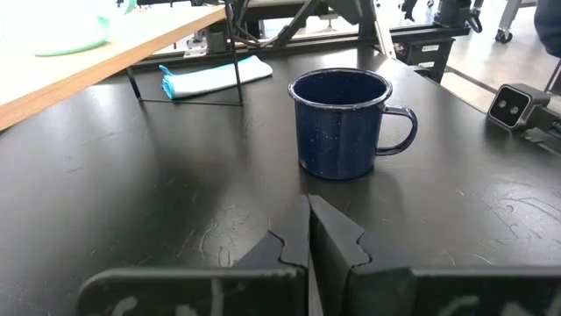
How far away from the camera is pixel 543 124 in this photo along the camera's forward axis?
0.317 m

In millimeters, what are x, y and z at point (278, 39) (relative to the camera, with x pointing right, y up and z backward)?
(-11, 291, -672)

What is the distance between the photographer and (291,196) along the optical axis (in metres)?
0.281

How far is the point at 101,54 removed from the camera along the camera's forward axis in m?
0.220

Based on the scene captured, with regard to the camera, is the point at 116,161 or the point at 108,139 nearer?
the point at 116,161

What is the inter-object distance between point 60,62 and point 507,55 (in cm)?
350.2

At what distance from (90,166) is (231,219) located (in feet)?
0.701

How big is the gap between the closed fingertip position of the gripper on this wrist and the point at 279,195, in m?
0.174

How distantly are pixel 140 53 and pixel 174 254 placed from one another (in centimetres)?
17.3

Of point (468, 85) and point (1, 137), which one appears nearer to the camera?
point (1, 137)

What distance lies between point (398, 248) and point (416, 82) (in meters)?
0.355

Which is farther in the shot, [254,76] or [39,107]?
[254,76]

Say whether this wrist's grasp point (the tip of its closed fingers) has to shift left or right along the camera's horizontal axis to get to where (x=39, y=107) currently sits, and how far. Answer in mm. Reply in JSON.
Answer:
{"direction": "left", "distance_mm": 157}

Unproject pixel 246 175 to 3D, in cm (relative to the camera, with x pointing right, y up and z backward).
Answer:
(-4.0, -1.5, -31.2)

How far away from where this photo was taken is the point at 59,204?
293 mm

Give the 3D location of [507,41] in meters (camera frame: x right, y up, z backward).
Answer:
(2.392, 1.271, -2.980)

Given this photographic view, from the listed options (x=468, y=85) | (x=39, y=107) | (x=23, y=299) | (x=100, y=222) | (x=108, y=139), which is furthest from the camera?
(x=468, y=85)

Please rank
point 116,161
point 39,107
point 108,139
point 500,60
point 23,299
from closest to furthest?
point 39,107, point 23,299, point 116,161, point 108,139, point 500,60

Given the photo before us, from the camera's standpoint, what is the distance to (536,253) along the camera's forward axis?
21.2 cm

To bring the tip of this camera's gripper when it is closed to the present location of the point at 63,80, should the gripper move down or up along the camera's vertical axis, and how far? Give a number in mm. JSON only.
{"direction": "up", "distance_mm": 71}

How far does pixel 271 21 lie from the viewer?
1.022 m

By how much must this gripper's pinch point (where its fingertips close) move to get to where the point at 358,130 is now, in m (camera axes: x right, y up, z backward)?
(0.058, 0.047, -0.148)

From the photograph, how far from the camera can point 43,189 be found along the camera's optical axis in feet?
1.035

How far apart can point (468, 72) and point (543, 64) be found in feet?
2.229

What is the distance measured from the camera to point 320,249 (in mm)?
84

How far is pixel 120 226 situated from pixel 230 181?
4.41 inches

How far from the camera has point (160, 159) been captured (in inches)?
13.74
